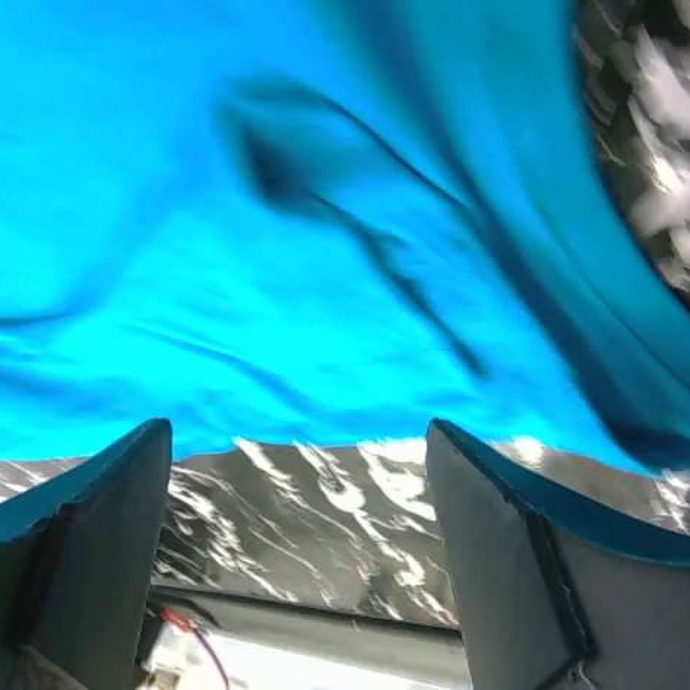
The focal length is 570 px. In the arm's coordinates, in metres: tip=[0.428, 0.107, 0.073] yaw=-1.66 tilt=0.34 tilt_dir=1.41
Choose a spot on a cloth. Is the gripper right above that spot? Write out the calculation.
Cloth: at (325, 222)
Spot straight below the gripper: (361, 279)
Gap right in the picture ≈ -0.013 m
Gap up in the picture ≈ 0.020 m
Picture right, in the arm's axes = (cos(yaw), sin(yaw)) = (cos(-1.66), sin(-1.66)) = (-0.089, -0.996)
Picture up, in the arm's axes = (-sin(yaw), cos(yaw)) = (0.996, -0.089)
Move = gap right × picture right + gap up × picture up = -0.013 × (-0.089, -0.996) + 0.020 × (0.996, -0.089) = (0.021, 0.011) m
Goal = tip + move = (0.428, 0.107) + (0.021, 0.011) = (0.449, 0.118) m
Distance to move = √(0.021² + 0.011²) = 0.024 m
Lined up (within 0.02 m)? 0.024 ≥ 0.02, so no
